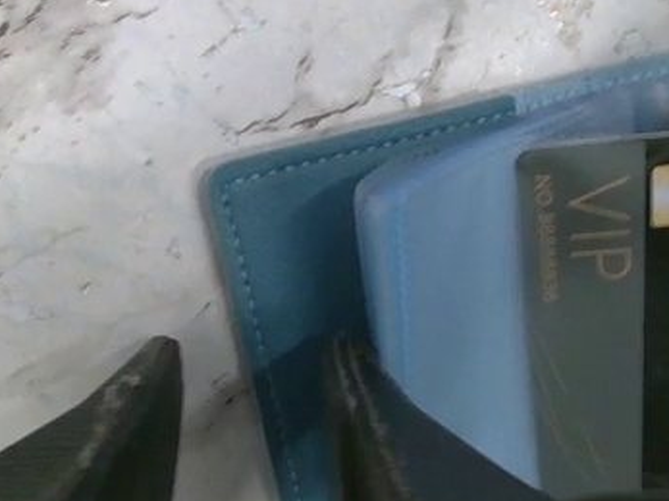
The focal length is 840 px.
1. Checking: how far is pixel (469,197) from my camera right now (cm)?
Around 15.5 cm.
2. I'd like the distance from the camera to pixel (498,124). Answer in cm.
It's roughly 15.9 cm from the lens.
3. What's the depth to pixel (506,309) (cm)?
I'd say 16.1 cm.
4. Which sits further from the lens, pixel (658,351) or pixel (365,380)?
Pixel (658,351).
5. Is distance camera to pixel (68,33) smaller than 10 cm? Write 1 for yes and 0 for no.
0
